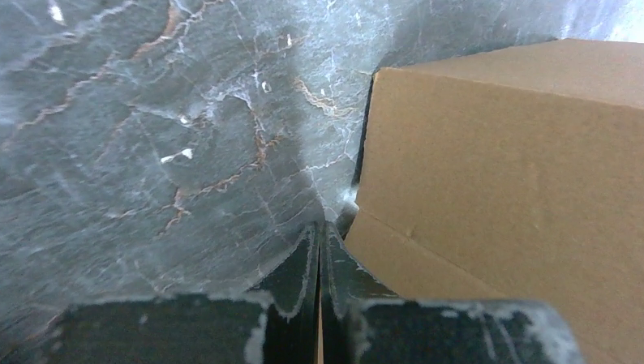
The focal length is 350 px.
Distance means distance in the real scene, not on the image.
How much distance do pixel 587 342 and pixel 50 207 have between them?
146 mm

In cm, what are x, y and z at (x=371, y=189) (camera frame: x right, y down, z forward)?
(2.2, 0.3, 15.2)

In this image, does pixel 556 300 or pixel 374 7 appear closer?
pixel 556 300

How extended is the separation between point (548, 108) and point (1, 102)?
128 millimetres

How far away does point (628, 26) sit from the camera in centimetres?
32.7

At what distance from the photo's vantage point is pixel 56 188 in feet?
0.279

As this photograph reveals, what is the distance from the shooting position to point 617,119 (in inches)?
3.17

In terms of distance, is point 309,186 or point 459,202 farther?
point 309,186

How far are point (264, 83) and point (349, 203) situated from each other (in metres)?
0.075

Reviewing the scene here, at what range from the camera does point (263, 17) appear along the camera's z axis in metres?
0.100

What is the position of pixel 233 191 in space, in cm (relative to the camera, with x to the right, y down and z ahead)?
(-3.0, 0.3, 11.9)

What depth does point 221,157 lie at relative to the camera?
110 mm

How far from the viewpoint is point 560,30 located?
0.233 meters

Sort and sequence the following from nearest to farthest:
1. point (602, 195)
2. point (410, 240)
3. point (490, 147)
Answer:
1. point (602, 195)
2. point (490, 147)
3. point (410, 240)

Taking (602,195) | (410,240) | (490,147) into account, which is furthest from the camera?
(410,240)

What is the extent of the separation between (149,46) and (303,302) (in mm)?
70

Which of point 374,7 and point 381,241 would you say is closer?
point 374,7

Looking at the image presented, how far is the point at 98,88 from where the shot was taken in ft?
0.269

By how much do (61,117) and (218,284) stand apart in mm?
77

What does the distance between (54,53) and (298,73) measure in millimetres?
64

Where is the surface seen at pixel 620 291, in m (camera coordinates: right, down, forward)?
(0.075, 0.028, 0.087)

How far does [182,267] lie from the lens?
0.387ft

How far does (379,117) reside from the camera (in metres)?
0.139
